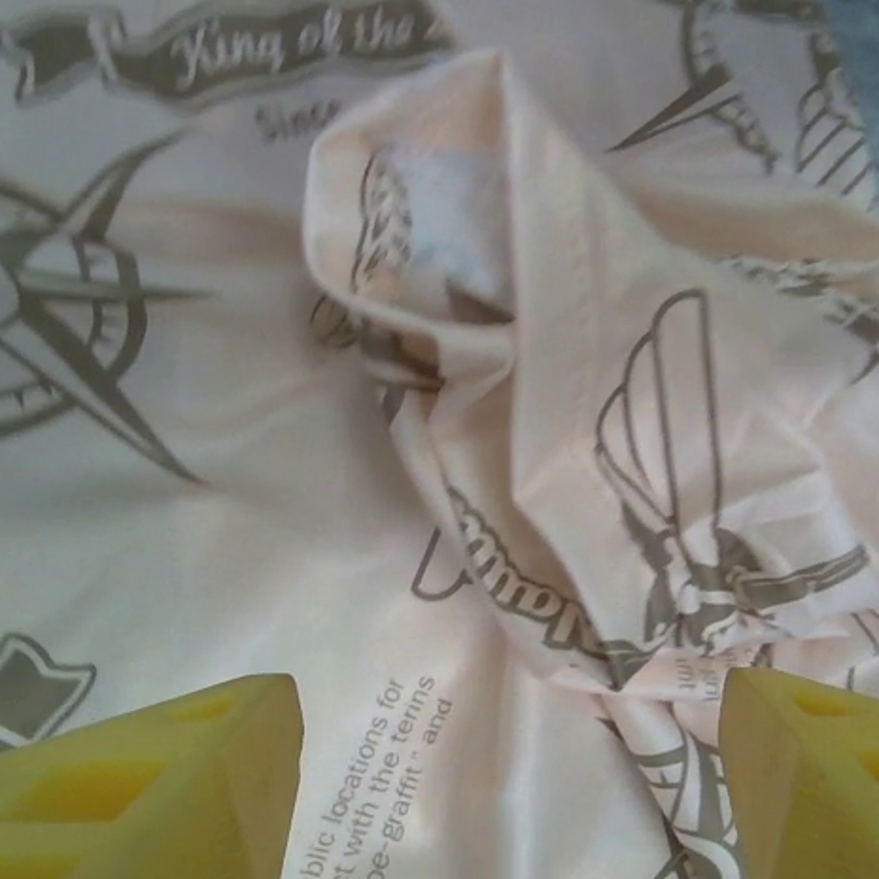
From the fingertips, the distance to the t-shirt @ x=129, y=473 comes to 4.2 in.
